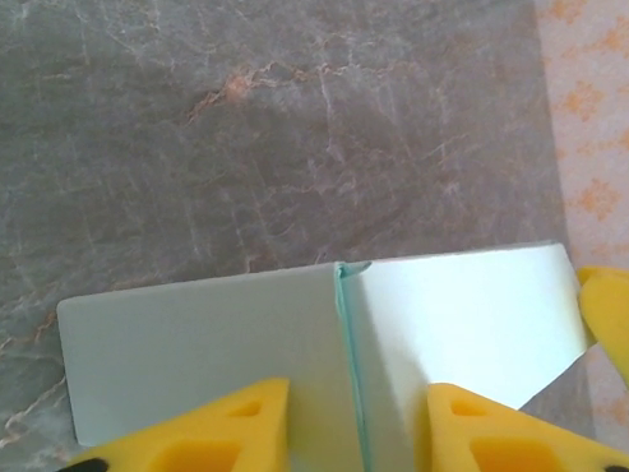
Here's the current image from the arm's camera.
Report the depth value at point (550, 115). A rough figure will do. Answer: 64 cm or so.
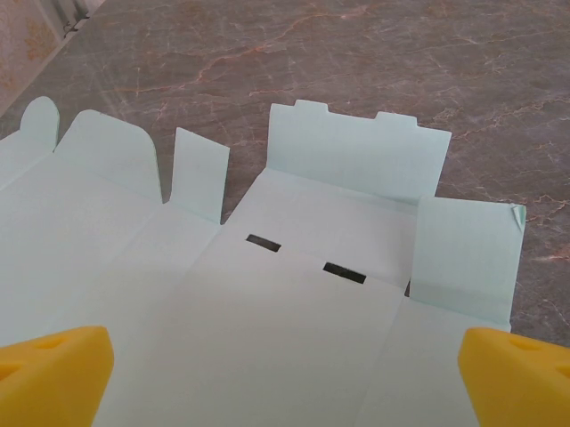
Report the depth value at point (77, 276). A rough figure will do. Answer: 18 cm or so.
